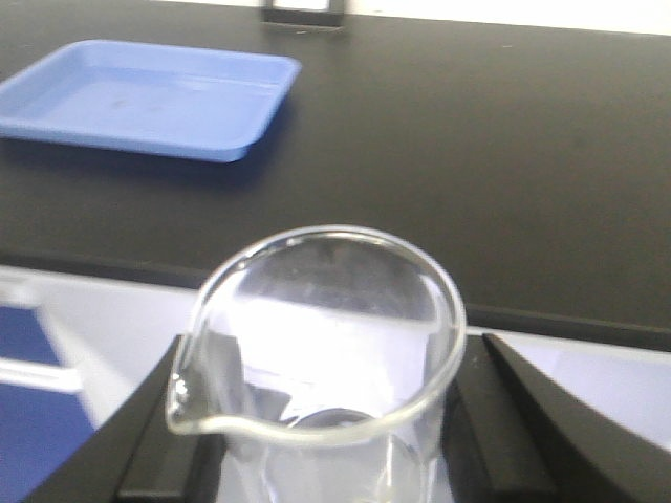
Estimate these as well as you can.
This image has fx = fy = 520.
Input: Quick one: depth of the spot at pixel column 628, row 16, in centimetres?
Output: around 93.2 centimetres
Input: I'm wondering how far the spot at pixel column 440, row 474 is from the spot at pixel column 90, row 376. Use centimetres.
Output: around 63.6 centimetres
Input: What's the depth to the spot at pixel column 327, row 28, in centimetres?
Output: around 92.2 centimetres
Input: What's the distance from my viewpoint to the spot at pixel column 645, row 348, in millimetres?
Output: around 399 millimetres
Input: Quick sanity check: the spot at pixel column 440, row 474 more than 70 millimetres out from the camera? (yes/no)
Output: yes
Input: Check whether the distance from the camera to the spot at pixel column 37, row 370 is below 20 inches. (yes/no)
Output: no
